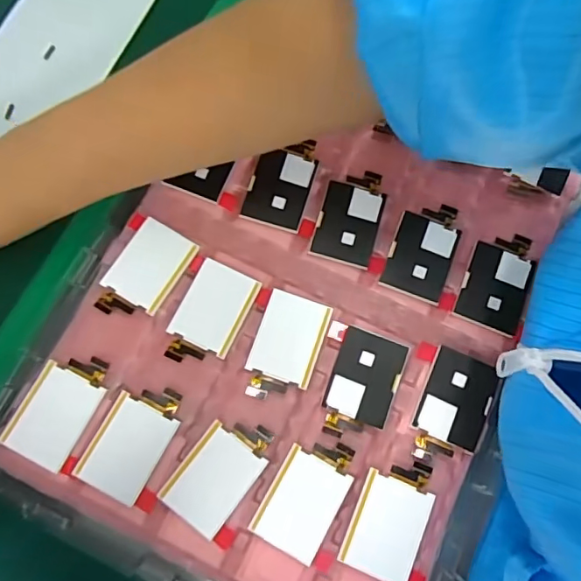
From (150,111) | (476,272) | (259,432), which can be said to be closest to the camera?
(150,111)

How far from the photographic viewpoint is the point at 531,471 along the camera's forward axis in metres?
0.230

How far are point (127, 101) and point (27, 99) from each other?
0.423 feet

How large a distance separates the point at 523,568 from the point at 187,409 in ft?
0.574

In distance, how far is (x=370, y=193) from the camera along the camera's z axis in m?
0.304

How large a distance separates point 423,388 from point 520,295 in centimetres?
7.7

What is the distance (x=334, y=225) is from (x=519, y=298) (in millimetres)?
110

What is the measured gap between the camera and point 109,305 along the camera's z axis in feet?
0.916

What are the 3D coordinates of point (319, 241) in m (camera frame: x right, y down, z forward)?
(0.017, -0.028, 0.295)

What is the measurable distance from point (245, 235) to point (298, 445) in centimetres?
12.1

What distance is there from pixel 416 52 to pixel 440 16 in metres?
0.015

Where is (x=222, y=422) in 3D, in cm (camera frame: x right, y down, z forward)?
(-3.5, 6.8, 26.9)

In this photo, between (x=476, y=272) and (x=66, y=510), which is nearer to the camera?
(x=66, y=510)

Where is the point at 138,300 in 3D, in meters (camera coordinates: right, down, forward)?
(-0.082, 0.005, 0.281)

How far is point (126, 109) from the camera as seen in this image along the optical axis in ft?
0.790

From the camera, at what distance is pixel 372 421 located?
0.878ft

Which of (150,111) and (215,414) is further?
(215,414)

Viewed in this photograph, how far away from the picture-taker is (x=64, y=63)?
0.337m

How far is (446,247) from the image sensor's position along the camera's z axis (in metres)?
0.296

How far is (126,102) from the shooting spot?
241mm

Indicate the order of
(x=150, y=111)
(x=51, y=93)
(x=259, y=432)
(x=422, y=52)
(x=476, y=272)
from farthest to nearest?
(x=51, y=93) > (x=476, y=272) > (x=259, y=432) > (x=150, y=111) > (x=422, y=52)

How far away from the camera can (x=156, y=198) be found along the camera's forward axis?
0.990 feet

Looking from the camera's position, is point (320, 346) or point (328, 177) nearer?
point (320, 346)
